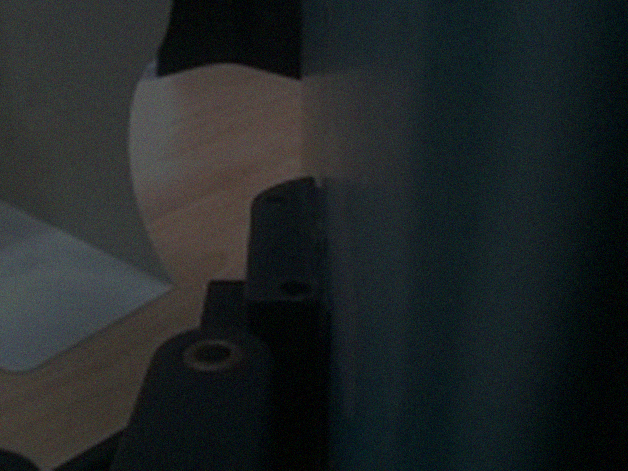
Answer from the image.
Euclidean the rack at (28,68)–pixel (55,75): 0.8 in
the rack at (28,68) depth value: 13.2 in
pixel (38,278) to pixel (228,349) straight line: 10.7 in
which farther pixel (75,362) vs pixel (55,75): pixel (55,75)
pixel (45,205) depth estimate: 14.5 in
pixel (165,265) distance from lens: 13.7 in
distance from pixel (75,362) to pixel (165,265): 3.2 in
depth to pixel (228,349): 3.2 in
